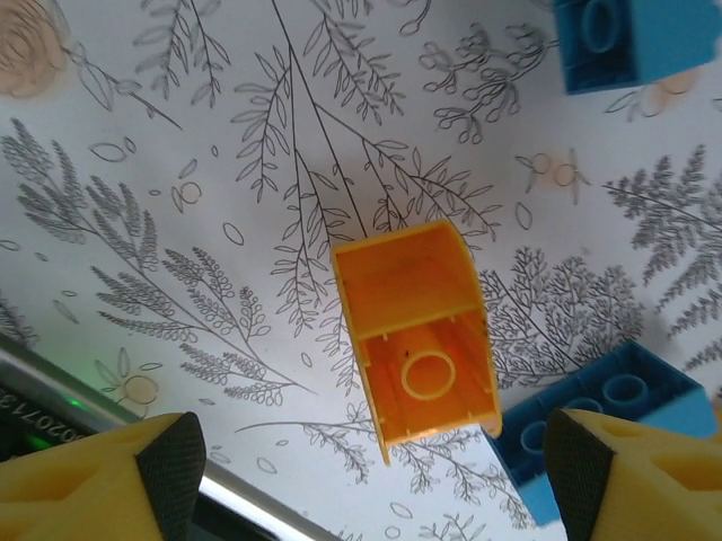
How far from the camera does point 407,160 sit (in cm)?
13.0

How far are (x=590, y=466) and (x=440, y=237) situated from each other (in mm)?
62

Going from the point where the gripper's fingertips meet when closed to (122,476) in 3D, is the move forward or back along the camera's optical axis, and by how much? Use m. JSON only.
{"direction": "back", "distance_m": 0.028}

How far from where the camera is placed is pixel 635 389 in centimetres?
14.1

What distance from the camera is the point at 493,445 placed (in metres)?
0.153

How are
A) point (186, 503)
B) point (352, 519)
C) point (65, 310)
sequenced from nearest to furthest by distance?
point (186, 503) < point (65, 310) < point (352, 519)

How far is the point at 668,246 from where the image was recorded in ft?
0.486

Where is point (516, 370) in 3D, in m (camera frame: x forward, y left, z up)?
(0.156, -0.054, -0.035)

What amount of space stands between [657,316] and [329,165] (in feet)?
0.418

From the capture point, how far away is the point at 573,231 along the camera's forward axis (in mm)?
143

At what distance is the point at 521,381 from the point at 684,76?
0.110m

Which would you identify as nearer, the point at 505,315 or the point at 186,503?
the point at 186,503

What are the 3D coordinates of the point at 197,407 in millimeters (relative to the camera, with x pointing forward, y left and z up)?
(147, 56, -46)

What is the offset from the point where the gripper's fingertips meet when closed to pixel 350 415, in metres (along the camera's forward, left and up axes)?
(0.060, 0.007, -0.016)

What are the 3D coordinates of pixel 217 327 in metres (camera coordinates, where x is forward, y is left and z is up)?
(0.139, 0.047, -0.018)

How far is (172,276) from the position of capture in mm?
133

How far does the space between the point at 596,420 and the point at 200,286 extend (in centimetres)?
11.0

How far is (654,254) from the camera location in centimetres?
14.9

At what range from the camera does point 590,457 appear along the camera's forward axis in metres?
0.075

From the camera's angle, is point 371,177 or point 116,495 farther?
point 371,177

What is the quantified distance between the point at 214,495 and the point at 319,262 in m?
0.095

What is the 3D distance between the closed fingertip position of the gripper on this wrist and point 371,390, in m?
0.012

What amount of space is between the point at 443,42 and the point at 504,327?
0.092 m

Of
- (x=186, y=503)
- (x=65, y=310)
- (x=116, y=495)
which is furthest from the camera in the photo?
(x=65, y=310)

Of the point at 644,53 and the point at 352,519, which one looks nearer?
the point at 644,53

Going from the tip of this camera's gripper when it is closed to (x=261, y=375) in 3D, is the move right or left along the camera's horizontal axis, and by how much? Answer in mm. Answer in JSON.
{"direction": "left", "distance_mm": 36}

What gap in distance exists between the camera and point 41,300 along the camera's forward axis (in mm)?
130
